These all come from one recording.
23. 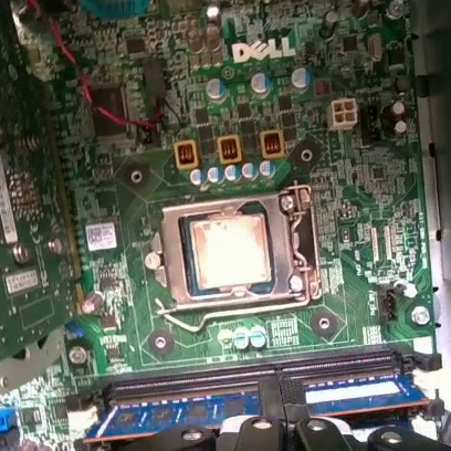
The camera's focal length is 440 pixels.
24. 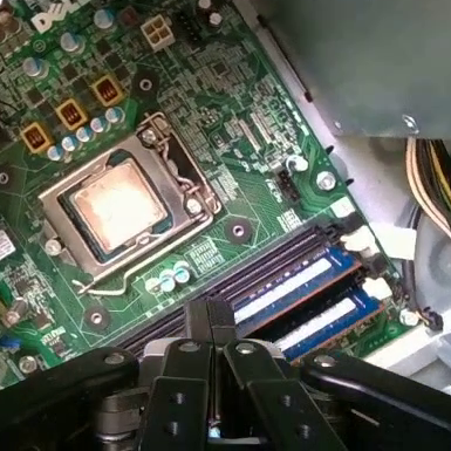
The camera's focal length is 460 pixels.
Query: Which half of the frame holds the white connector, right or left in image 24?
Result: Left.
